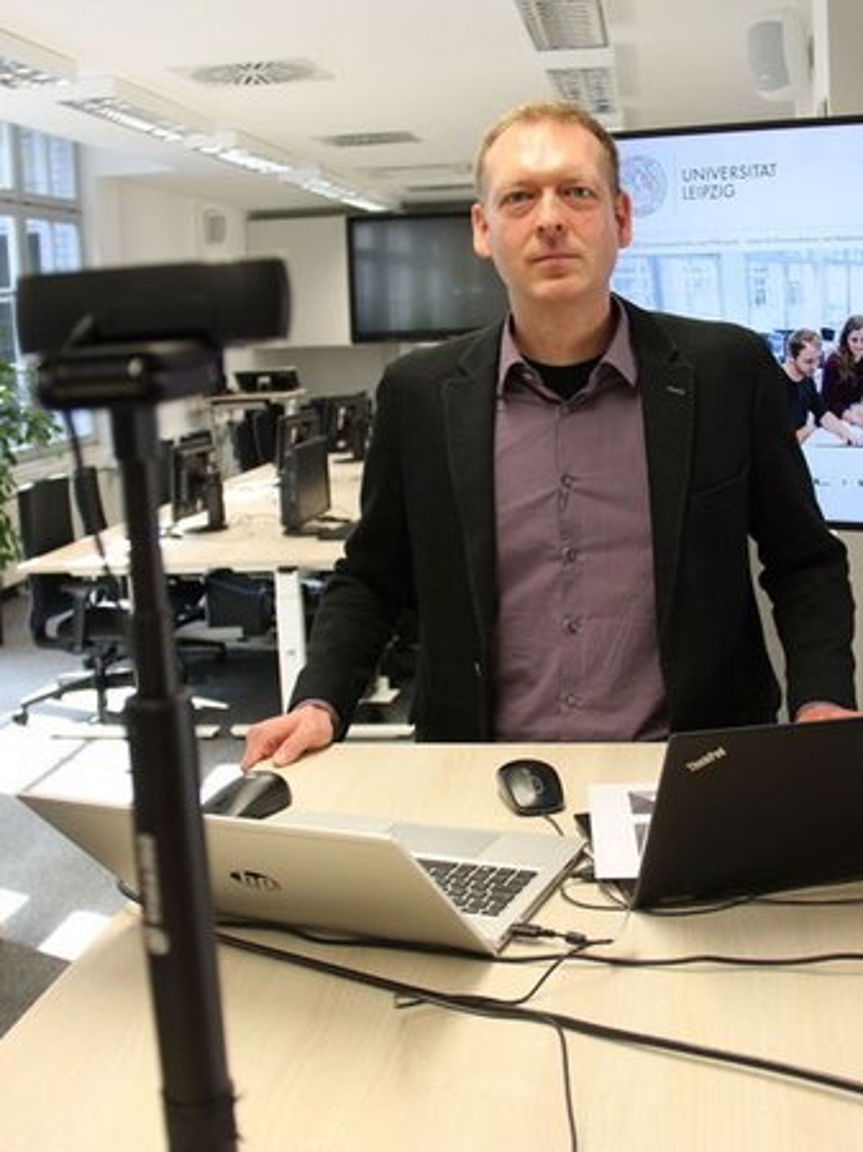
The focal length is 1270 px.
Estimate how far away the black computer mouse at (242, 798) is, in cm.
145.7
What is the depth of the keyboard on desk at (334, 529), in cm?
517.6
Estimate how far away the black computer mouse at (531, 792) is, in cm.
156.6
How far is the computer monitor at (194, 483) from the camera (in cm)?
547.7
